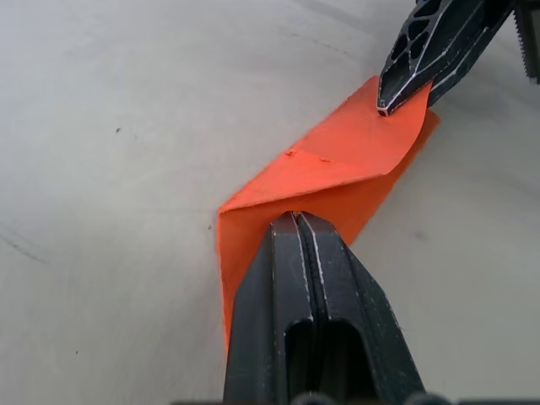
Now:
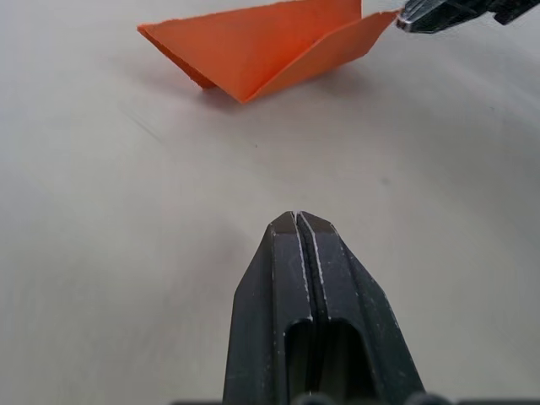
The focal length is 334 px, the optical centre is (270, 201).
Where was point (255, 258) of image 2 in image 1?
on the gripper
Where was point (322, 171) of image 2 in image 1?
hidden
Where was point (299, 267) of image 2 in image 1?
on the gripper
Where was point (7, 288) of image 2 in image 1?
out of view
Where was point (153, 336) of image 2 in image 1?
out of view
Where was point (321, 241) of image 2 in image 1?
on the gripper
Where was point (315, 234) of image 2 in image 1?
on the gripper
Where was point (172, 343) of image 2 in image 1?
out of view
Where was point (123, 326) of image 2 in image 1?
out of view
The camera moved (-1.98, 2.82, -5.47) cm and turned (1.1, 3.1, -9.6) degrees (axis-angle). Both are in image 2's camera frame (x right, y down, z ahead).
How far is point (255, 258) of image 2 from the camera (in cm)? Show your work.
In image 1: it moves with the camera, so can't triangulate
Depth ≈ 7.5 cm
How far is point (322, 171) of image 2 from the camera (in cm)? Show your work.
In image 1: hidden, so can't triangulate
Depth ≈ 17.4 cm
